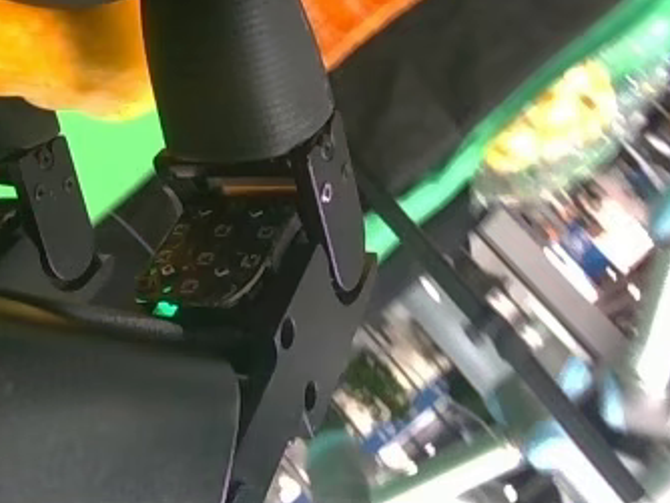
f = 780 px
distance from camera to the surface at <630, 71> in cm? No need to be exact. Write numbers in words.
Answer:
ninety-seven centimetres
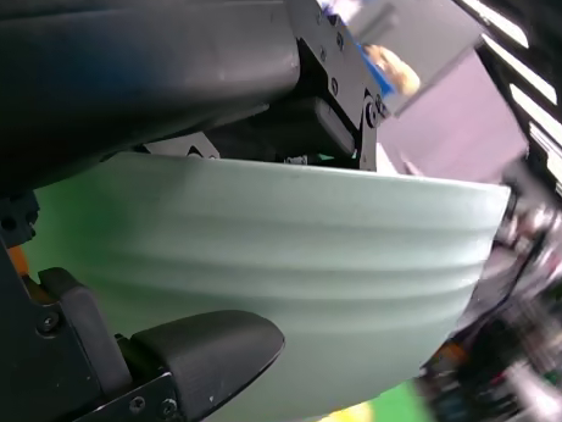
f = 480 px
distance from camera to the surface at <445, 65> in cm? No need to be exact. Write numbers in words.
Answer:
one hundred thirty-six centimetres
